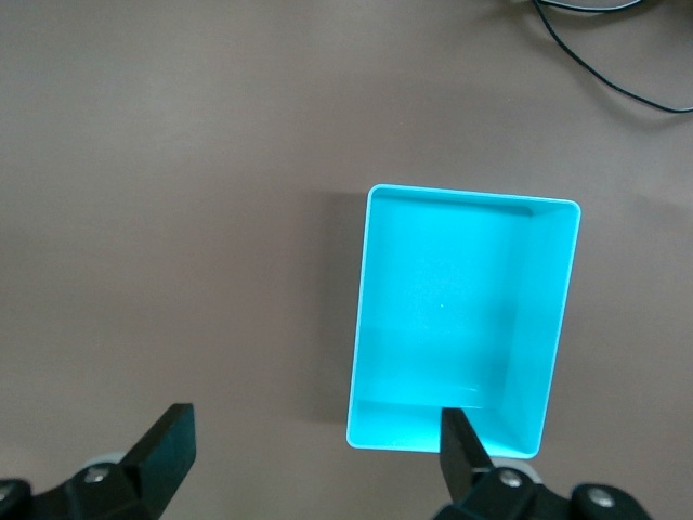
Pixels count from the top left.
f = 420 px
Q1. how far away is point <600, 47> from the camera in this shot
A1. About 21.1 inches

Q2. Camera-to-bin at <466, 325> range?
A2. About 23.4 inches

